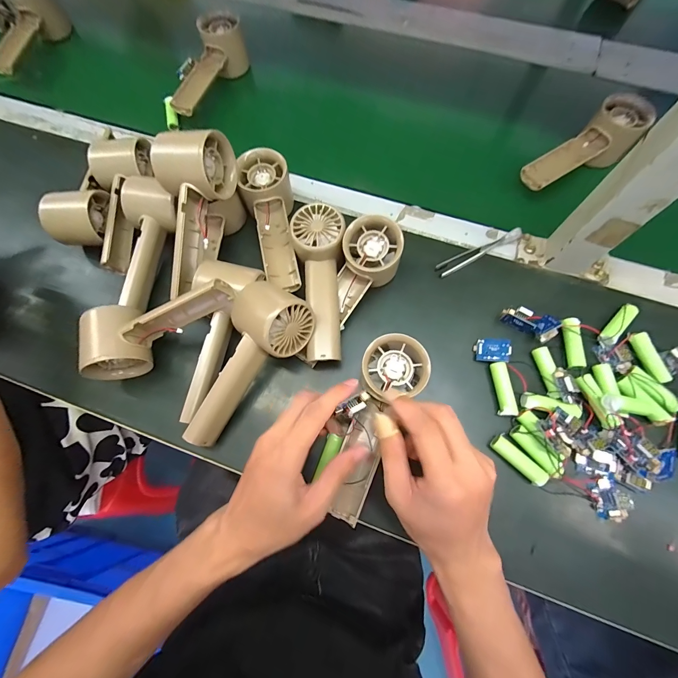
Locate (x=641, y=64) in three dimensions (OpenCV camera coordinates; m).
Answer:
(0.428, -0.389, 0.455)

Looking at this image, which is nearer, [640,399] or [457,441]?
[457,441]

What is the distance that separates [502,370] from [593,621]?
364 millimetres

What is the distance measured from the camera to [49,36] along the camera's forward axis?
0.503 m

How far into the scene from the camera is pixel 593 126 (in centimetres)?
37.7

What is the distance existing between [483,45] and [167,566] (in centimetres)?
77.2

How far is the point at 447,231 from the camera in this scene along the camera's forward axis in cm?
37.5

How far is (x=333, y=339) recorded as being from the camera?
307mm

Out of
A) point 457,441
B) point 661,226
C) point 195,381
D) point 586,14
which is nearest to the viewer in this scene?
point 457,441

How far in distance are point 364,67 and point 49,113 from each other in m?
0.540

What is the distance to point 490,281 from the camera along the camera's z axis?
352 millimetres

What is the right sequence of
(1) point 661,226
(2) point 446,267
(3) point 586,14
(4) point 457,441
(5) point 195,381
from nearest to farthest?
(4) point 457,441 < (5) point 195,381 < (2) point 446,267 < (1) point 661,226 < (3) point 586,14

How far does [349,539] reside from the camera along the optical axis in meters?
0.443

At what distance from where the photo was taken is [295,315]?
27.8 cm

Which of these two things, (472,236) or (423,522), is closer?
(423,522)

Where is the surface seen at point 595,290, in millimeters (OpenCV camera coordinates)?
(274, -51, 343)

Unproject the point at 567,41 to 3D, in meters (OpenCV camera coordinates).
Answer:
(0.339, -0.441, 0.477)

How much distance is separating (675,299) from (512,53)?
43.0cm

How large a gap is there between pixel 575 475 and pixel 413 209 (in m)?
0.320

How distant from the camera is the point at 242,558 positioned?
237 millimetres

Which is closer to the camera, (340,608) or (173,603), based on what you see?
(173,603)

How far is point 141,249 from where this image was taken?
33.6 centimetres

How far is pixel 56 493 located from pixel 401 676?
1.732ft
